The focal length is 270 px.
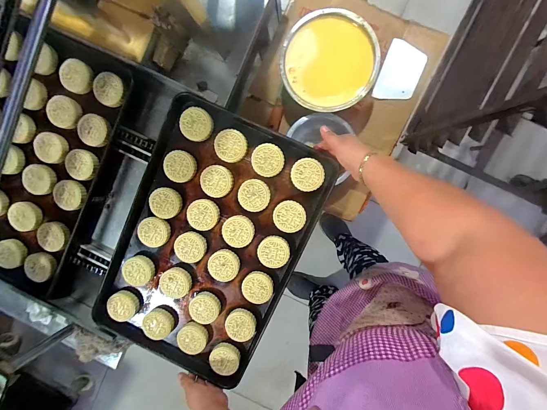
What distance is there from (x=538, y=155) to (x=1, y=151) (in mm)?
1764

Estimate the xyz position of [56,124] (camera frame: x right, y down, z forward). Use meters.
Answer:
(-0.518, -0.192, 0.648)

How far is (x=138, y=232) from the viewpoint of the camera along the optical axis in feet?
2.092

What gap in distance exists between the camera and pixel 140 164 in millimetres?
667

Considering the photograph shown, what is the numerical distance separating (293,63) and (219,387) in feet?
2.629

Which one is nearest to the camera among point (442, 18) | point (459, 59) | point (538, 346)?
point (538, 346)

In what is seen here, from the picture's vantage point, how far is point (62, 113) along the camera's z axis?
25.36 inches

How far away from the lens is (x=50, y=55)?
638 mm

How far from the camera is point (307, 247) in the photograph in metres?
1.296

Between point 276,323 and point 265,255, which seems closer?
point 265,255

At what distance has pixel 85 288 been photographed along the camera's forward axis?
0.740m

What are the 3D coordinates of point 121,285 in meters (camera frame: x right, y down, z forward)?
(-0.391, 0.208, 0.701)

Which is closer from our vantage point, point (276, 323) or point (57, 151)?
point (57, 151)

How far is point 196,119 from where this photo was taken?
0.606 metres

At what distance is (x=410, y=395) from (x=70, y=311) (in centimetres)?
85.6

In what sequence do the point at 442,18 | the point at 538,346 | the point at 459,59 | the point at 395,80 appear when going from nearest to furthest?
the point at 538,346 → the point at 395,80 → the point at 459,59 → the point at 442,18

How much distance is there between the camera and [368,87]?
2.117ft

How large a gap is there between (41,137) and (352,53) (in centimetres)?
77.3

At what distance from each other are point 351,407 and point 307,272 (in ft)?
3.563

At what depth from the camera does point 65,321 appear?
741 millimetres

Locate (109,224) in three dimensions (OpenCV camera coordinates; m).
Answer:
(-0.427, 0.051, 0.706)

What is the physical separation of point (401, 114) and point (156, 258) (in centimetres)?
73.5
